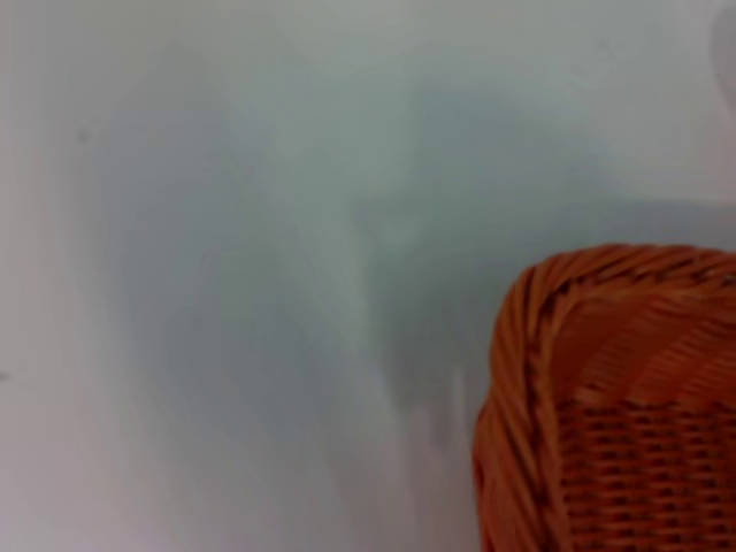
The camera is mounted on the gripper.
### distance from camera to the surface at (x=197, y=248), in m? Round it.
0.25 m

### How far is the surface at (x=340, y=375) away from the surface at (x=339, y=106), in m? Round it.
0.11 m

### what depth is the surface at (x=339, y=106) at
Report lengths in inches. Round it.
11 in

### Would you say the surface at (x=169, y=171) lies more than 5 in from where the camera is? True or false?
true

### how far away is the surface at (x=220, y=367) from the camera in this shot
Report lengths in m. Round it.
0.24 m

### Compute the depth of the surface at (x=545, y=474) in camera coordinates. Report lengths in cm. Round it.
17 cm

